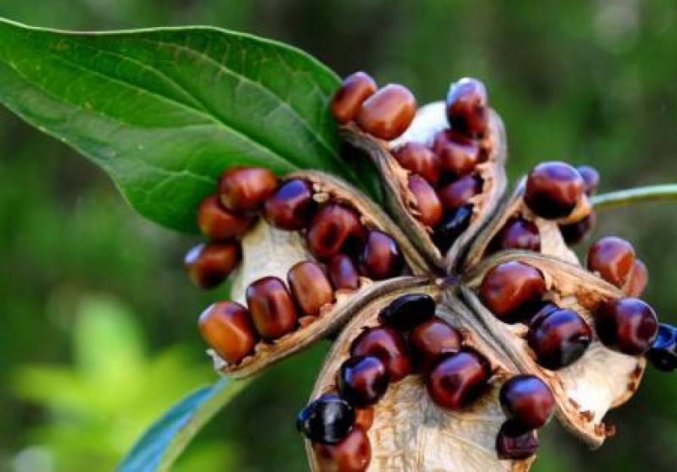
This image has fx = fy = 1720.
### Give your best guess for how wide the dried seed pod husk at <580, 376> is.
15mm

### What's the straight distance from the seed at <512, 290> over to the glossy black seed at <326, 419>?
A) 27mm B) 127mm C) 76mm D) 45mm
A

